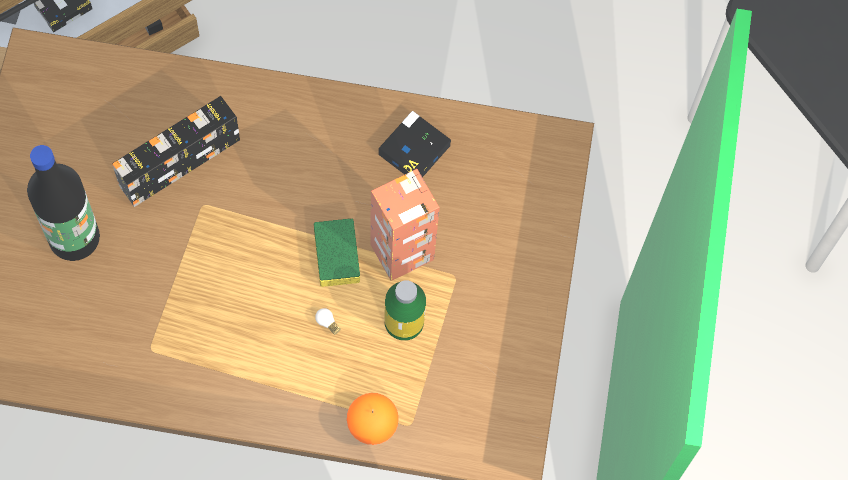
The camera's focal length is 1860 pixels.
Question: I need the actual distance from the spot at pixel (518, 376) to the bulb @ (327, 320), not the on-screen one. [feet] Format: JSON
Answer: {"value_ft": 0.9}

Question: Any idea how far the bottle @ (404, 310) is from the box @ (177, 151), in feet? Format: JSON
Answer: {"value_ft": 1.4}

Question: Estimate the camera's range to the bottle @ (404, 310). [feet] Format: JSON
Answer: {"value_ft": 8.6}

